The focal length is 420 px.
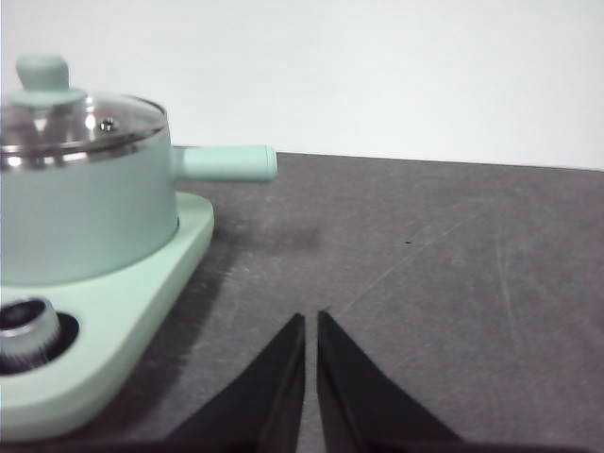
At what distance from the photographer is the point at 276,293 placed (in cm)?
37.6

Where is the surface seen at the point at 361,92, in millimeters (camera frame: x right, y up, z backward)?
(85, 214, -690)

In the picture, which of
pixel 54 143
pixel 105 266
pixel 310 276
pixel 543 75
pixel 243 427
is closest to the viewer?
pixel 243 427

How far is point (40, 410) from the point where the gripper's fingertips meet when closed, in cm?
16.9

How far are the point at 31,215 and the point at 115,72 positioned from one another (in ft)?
1.753

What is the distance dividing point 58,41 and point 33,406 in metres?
0.681

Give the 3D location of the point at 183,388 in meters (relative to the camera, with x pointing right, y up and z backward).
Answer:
(-0.083, -0.108, -0.281)

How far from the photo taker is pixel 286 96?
70.3 centimetres

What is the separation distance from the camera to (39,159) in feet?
0.818

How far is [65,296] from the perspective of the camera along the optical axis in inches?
10.80

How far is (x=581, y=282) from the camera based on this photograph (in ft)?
1.335

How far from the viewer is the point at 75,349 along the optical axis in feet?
0.768

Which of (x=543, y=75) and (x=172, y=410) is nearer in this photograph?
(x=172, y=410)

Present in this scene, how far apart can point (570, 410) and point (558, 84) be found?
55.4 cm

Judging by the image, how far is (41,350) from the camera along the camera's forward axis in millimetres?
227

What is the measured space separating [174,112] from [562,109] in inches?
24.86

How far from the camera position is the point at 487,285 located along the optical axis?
0.398 metres

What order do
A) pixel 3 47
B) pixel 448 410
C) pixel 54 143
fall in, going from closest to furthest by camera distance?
pixel 54 143
pixel 448 410
pixel 3 47

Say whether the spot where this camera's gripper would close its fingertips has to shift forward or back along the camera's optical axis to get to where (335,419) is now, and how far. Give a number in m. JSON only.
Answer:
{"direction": "back", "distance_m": 0.032}

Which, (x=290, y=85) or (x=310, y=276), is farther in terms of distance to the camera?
(x=290, y=85)

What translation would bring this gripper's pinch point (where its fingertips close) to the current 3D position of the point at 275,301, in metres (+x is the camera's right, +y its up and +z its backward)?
(-0.031, -0.036, -0.243)

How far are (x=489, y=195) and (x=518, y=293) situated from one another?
0.237 metres

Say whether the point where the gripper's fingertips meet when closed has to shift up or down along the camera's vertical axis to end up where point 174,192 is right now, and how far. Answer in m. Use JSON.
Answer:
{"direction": "up", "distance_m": 0.056}

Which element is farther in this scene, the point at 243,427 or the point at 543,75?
the point at 543,75

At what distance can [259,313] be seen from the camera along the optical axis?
13.82 inches

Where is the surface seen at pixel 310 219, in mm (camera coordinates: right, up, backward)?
(1, 7, -509)

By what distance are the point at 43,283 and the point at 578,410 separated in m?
0.359
